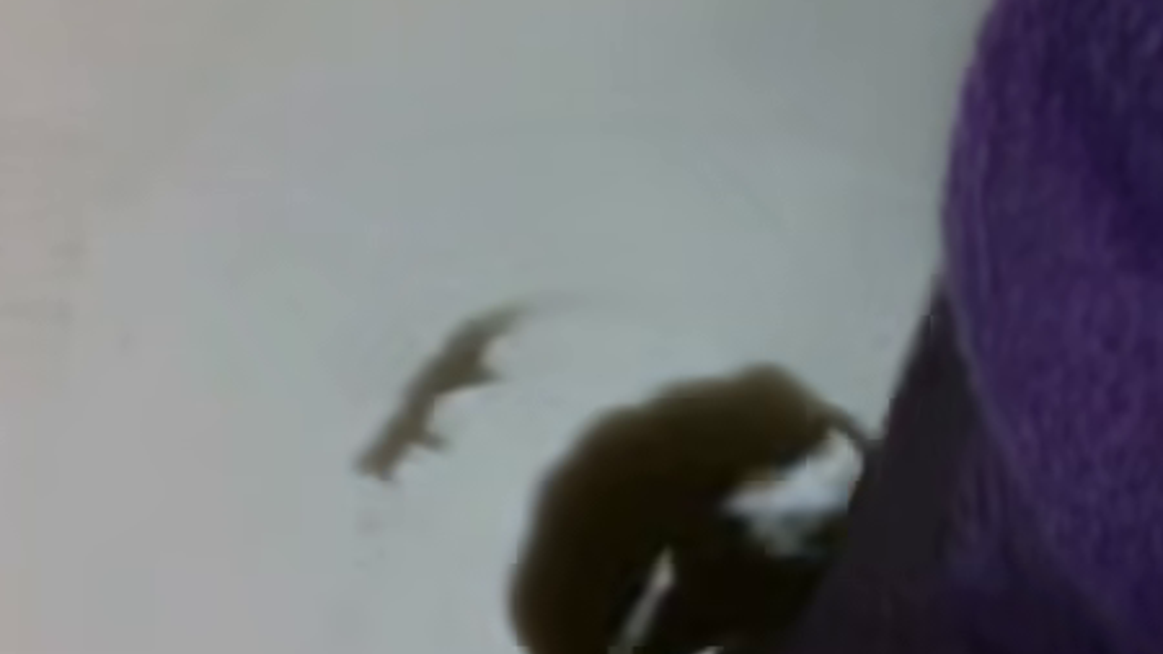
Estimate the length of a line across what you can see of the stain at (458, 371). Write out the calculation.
True size: about 2.2 cm
Edges: (378, 476), (509, 306)
Size in pixels = sqrt((509 - 378)^2 + (476 - 306)^2) = 215 px
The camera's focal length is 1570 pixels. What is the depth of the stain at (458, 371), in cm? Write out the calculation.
Distance from the camera = focal length * true size / size in pixels = 1570 * 2.2 / 215 = 16.1 cm
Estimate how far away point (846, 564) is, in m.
0.14
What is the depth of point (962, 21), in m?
0.15
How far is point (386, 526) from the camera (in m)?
0.16
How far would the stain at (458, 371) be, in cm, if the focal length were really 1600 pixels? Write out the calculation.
Distance from the camera = focal length * true size / size in pixels = 1600 * 2.2 / 215 = 16.4 cm
